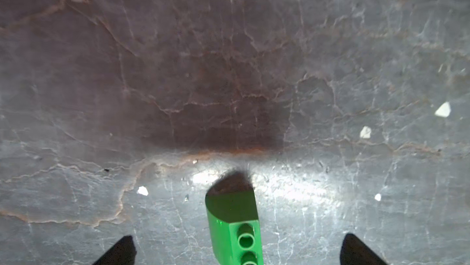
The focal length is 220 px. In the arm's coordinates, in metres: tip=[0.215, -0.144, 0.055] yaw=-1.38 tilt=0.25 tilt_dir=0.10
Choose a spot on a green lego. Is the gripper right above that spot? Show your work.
Green lego: at (232, 209)
Going straight down, the gripper lands at: (234, 209)
Offset right in the image ≈ -0.002 m
Offset up in the image ≈ -0.004 m
Image right, in the arm's axes = (cos(yaw), sin(yaw)) = (cos(-1.38), sin(-1.38)) = (0.190, -0.982)
Image up, in the arm's axes = (-sin(yaw), cos(yaw)) = (0.982, 0.190)
Move = offset right * image right + offset up * image up = -0.002 * (0.190, -0.982) + (-0.004) * (0.982, 0.190) = (-0.004, 0.001) m
Goal = tip + move = (0.215, -0.144) + (-0.004, 0.001) = (0.211, -0.143) m
Distance to move = sqrt((-0.004)^2 + 0.001^2) = 0.004 m
Lined up (within 0.02 m)? 0.004 < 0.02, so yes
